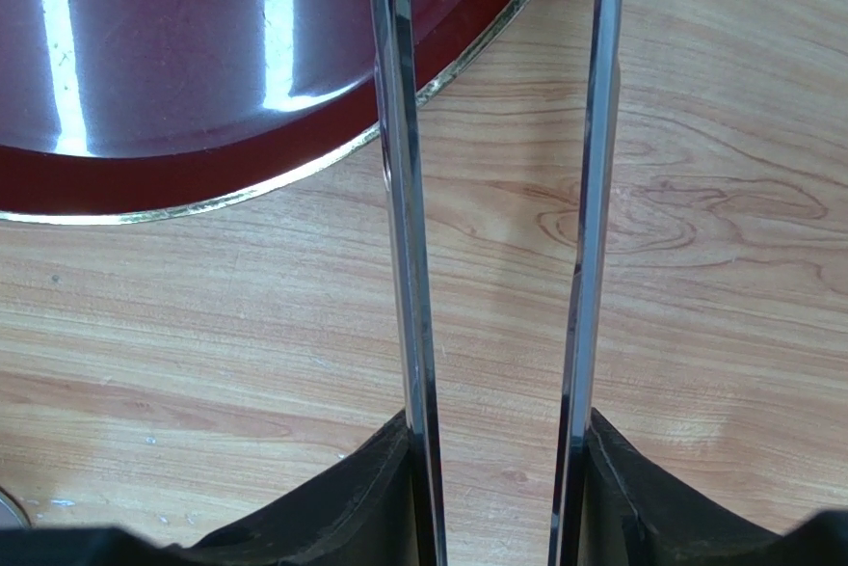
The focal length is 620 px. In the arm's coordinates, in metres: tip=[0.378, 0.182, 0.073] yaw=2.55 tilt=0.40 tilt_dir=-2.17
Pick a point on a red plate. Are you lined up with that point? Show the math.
Red plate: pixel (88, 112)
Spot straight below the gripper: (496, 320)
Gap right in the image ≈ -0.107 m
Gap up in the image ≈ 0.064 m
Image right, in the arm's axes = (cos(yaw), sin(yaw)) = (cos(2.55), sin(2.55)) = (-0.830, 0.558)
Image up, in the arm's axes = (-sin(yaw), cos(yaw)) = (-0.558, -0.830)
Move = gap right × image right + gap up × image up = -0.107 × (-0.830, 0.558) + 0.064 × (-0.558, -0.830) = (0.053, -0.113) m
Target = tip + move = (0.378, 0.182) + (0.053, -0.113) = (0.431, 0.069) m
Length of the move = √(0.053² + (-0.113)²) = 0.125 m
Lined up (within 0.02 m)? 0.125 ≥ 0.02, so no
